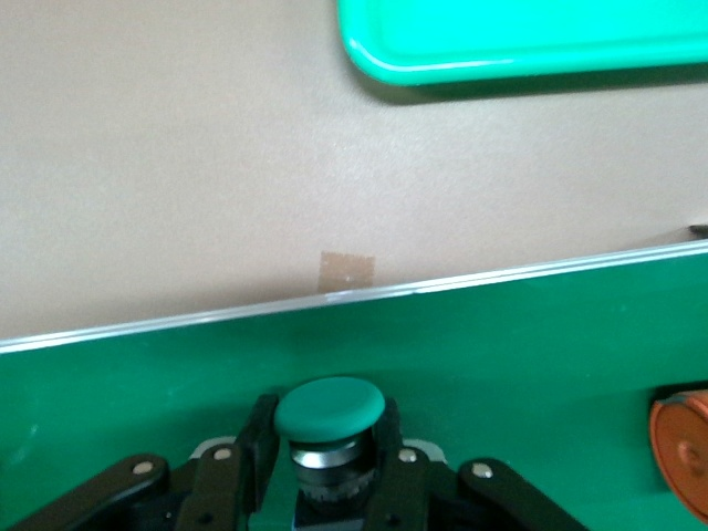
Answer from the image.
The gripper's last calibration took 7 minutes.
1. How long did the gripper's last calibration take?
7 minutes
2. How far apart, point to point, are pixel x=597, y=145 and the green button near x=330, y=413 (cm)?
20.0
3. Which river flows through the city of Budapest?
The Danube flows through Budapest.
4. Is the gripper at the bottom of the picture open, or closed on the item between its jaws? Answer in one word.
Closed
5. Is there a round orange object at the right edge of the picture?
Yes, there is
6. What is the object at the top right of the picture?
A shiny green tray or lid
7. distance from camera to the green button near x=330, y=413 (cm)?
13.6
